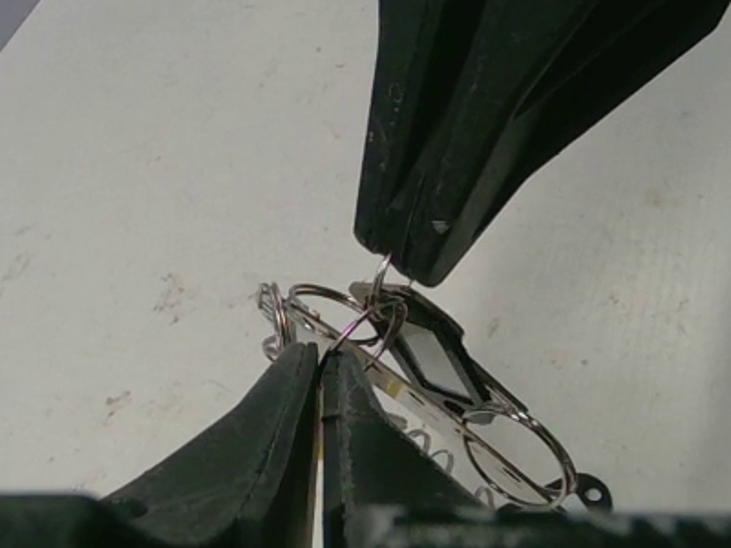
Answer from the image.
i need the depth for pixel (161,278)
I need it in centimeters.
The depth is 47.1 cm.
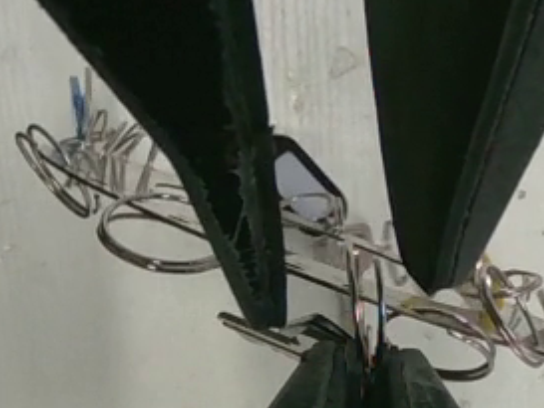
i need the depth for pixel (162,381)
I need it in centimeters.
The depth is 34.1 cm.
